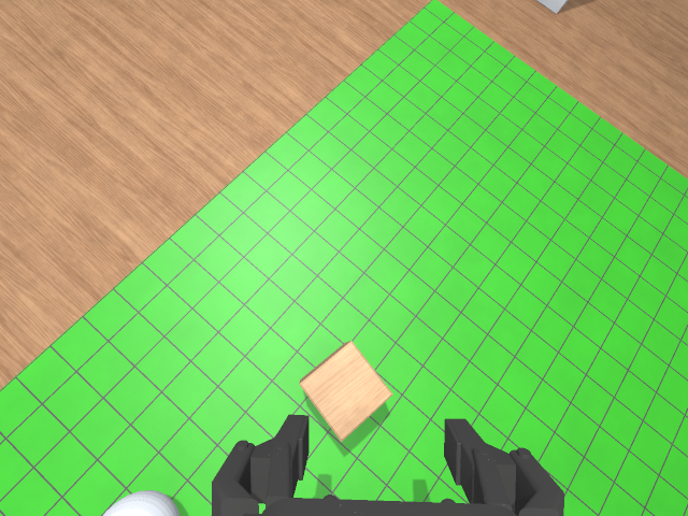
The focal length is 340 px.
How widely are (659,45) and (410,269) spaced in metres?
1.903

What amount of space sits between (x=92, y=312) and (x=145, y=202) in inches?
33.05

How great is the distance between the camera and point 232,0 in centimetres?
126.5

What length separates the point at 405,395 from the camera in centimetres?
30.9

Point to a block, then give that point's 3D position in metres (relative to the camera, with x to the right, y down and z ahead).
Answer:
(345, 389), at (0.001, 0.100, 0.257)

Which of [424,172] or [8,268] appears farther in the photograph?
[8,268]

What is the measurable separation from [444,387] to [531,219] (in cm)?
20.5

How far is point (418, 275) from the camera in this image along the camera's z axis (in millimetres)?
342

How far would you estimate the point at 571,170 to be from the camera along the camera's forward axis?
0.396 metres

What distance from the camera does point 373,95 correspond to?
396 millimetres

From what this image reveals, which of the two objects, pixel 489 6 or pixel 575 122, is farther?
pixel 489 6

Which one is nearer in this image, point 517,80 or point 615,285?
point 615,285

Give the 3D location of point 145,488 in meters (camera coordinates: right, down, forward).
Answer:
(-0.158, 0.183, 0.270)

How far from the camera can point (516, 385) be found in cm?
32.2

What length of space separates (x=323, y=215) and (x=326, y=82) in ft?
3.408

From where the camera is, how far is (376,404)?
10.09 inches

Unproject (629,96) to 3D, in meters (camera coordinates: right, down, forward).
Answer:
(1.126, -0.638, 1.340)

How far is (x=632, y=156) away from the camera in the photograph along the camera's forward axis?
411mm
